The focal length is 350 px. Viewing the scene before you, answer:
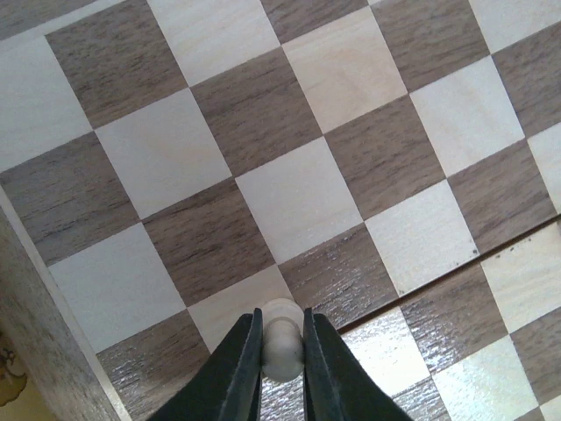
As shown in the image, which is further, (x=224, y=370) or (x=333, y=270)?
(x=333, y=270)

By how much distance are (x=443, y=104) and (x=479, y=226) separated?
4.1 centimetres

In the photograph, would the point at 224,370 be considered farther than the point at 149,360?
No

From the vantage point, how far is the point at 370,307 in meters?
0.110

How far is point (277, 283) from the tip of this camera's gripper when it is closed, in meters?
0.016

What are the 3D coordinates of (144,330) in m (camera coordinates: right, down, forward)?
(-0.042, 0.036, 0.104)

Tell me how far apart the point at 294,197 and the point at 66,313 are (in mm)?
77

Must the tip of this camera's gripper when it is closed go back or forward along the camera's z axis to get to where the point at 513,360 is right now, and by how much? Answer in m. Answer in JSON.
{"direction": "forward", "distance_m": 0.021}

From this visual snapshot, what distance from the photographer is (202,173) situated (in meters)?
0.103

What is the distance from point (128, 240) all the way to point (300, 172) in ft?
0.183

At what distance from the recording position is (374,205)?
10.9cm

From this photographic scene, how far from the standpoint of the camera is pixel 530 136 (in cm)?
11.2

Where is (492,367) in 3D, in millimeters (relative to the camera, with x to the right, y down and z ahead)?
(72, 53, 116)

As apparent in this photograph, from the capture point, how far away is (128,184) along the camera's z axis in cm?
10.2

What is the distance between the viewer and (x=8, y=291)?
0.100 metres

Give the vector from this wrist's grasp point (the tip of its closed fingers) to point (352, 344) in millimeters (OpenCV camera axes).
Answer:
(22, 9, 15)

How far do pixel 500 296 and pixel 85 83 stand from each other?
0.483ft

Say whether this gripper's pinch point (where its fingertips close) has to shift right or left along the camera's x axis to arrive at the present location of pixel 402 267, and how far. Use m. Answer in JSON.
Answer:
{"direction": "right", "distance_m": 0.038}

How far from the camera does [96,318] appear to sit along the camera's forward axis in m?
0.103

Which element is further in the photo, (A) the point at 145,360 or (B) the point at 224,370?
(A) the point at 145,360

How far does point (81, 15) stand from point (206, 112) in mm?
45

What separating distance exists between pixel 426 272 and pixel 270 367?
0.194 feet

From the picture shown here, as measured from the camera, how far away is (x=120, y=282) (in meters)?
0.103

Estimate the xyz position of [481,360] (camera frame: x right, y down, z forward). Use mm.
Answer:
(68, 50, 116)

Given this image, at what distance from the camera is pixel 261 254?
106 mm
